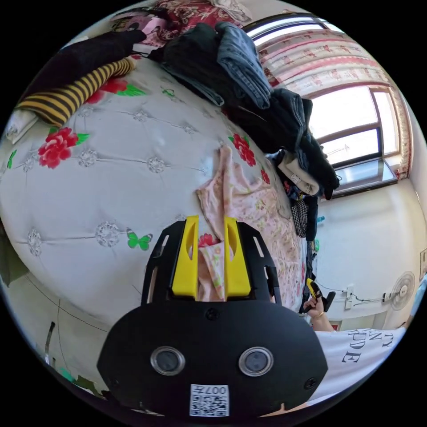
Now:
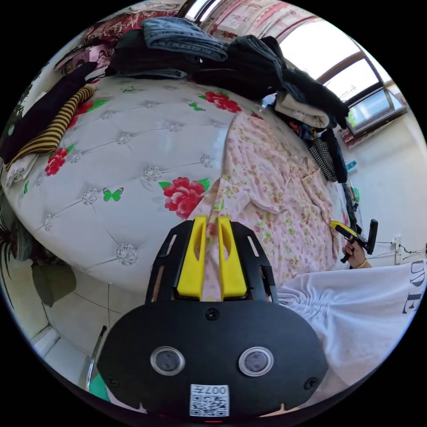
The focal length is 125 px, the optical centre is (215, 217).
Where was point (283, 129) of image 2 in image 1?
[278, 187]
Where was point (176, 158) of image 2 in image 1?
[205, 212]
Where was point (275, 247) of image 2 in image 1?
hidden
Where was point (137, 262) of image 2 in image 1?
hidden
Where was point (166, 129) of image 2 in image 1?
[199, 170]
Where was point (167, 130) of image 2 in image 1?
[200, 173]
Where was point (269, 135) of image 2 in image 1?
[268, 194]
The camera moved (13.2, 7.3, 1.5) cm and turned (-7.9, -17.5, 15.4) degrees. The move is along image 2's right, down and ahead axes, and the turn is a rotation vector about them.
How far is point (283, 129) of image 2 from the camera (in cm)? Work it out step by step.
Same point in image 1: (278, 187)
Lens distortion: too large to triangulate
Estimated depth ≈ 49.2 cm
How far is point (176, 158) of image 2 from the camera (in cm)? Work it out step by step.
Same point in image 1: (205, 212)
Lens distortion: too large to triangulate
Estimated depth ≈ 24.1 cm
